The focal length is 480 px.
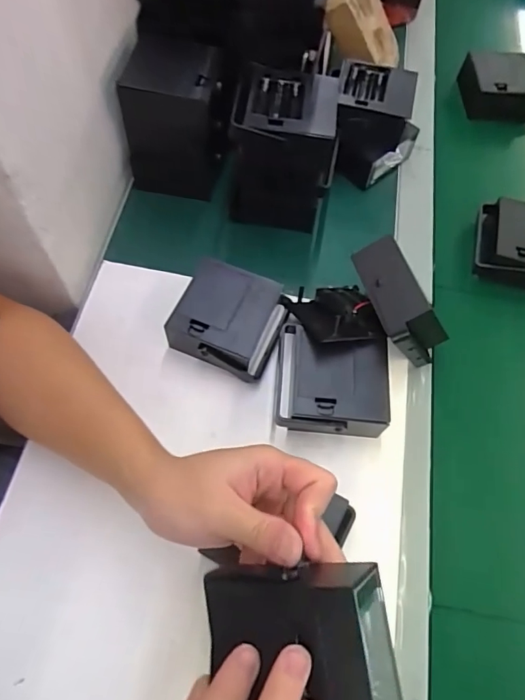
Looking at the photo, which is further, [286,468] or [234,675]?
[286,468]

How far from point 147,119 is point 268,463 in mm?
364

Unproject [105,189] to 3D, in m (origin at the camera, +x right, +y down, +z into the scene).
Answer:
(-0.162, -0.166, 0.500)

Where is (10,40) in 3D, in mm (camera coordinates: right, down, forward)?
(-161, -197, 309)

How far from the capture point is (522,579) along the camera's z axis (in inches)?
17.09

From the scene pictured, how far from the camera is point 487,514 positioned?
0.47 metres

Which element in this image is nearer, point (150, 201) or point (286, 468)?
point (286, 468)

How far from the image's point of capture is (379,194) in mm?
561

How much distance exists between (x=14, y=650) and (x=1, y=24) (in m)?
0.41

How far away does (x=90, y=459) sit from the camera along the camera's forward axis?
33.5 cm

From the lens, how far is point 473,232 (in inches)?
22.08

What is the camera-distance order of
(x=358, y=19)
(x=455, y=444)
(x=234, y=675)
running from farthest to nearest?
(x=358, y=19)
(x=455, y=444)
(x=234, y=675)

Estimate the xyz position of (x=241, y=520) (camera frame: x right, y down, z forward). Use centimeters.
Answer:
(-1.1, 9.1, 25.8)

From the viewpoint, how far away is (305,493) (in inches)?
10.45

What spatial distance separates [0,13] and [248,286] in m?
0.26

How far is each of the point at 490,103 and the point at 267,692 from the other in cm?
69.2

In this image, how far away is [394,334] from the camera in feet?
1.27

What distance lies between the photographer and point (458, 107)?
2.153 feet

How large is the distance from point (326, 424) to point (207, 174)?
0.29 metres

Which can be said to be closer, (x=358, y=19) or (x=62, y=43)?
(x=62, y=43)

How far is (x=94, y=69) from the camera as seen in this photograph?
42.7 centimetres

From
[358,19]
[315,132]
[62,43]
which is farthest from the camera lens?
[358,19]

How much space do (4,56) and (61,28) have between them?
78 millimetres
